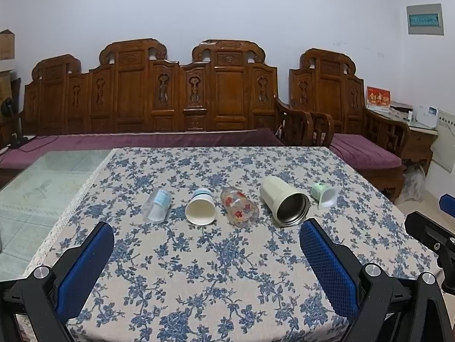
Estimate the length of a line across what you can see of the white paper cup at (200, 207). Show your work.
Physical size ≈ 6.6 cm
Endpoints: (186, 207), (215, 207)
Size in the image = 215 − 186 = 29 px
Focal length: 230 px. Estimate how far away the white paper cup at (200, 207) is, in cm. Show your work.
Depth = focal length × physical size ÷ size in the image = 230 × 6.6 ÷ 29 = 52.3 cm
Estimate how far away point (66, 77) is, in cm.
153.5
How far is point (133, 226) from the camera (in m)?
0.51
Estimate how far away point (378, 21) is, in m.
1.41
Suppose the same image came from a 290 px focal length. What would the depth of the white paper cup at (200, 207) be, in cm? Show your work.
Depth = focal length × physical size ÷ size in the image = 290 × 6.6 ÷ 29 = 66.0 cm
